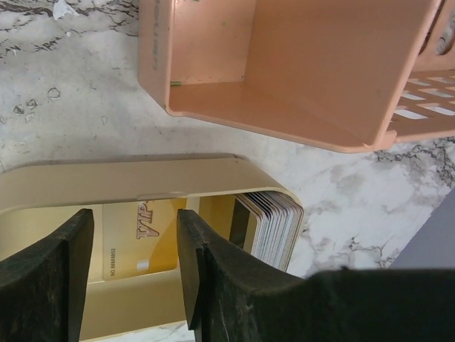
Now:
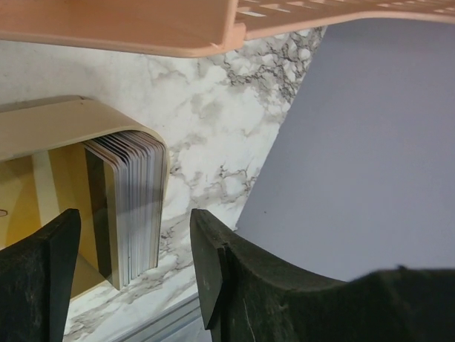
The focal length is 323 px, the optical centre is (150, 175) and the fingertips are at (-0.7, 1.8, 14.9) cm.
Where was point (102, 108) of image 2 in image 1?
[252, 168]
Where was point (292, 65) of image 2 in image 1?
out of view
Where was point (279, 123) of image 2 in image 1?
[433, 206]
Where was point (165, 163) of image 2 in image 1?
[300, 225]
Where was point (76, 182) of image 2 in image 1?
[215, 223]
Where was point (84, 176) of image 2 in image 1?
[229, 221]
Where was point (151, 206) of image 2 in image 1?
[279, 260]
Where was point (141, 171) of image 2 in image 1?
[279, 227]
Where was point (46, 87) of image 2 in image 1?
[210, 144]
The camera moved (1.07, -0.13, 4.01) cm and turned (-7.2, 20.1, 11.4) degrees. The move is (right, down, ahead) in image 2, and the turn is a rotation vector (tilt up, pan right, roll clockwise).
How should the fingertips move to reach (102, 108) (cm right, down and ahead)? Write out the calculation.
In image 1: (252, 168)
Lens distortion: small
Without the rotation = (252, 168) rotated by (7.2, -20.1, -11.4) degrees = (129, 120)
Parallax in x = 129 − 102 = 27 px
Pixels from centre = 129 − 150 = -21 px
Depth = (focal length × move right − pixels from centre × move ahead) ÷ parallax = (323 × 1.07 − (-21) × 4.01) ÷ 27 = (345.61 − (-84.21)) ÷ 27 = 429.82 ÷ 27 = 15.9 cm
Right of the camera = (x − centre x) × depth ÷ focal length = (102 − 150) × 15.9 ÷ 323 = -2.4 cm
Down from the camera = (y − centre y) × depth ÷ focal length = (108 − 175) × 15.9 ÷ 323 = -3.3 cm
From the fingertips = (right, down, depth) − fingertips = (-2.4, -3.3, 15.9) − (-0.7, 1.8, 14.9) = (-1.7, -5.1, 1.0) cm
Between the fingers? no
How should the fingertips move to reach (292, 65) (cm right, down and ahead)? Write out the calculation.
In image 1: out of view, so can't triangulate
Depth by eye ≈ 30.1 cm
Right of the camera ≈ 13.4 cm
Down from the camera ≈ -10.3 cm
From the fingertips = (right, down, depth) − fingertips = (13.4, -10.3, 30.1) − (-0.7, 1.8, 14.9) = (14.1, -12.1, 15.2) cm
Between the fingers? no
